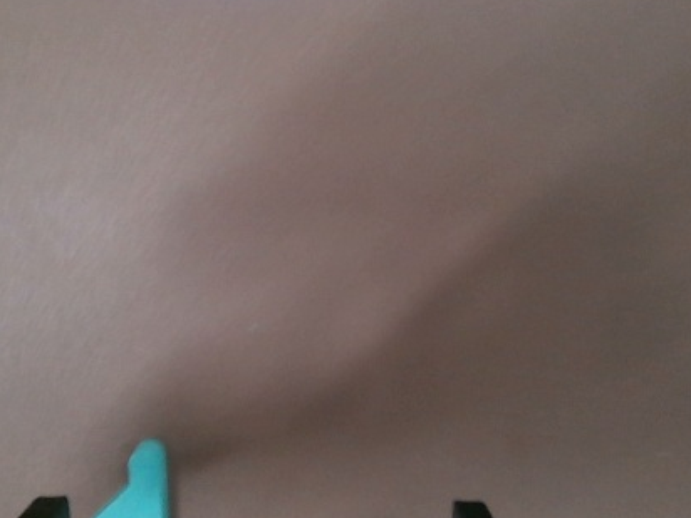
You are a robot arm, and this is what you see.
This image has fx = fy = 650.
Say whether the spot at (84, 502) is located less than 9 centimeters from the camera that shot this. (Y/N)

N

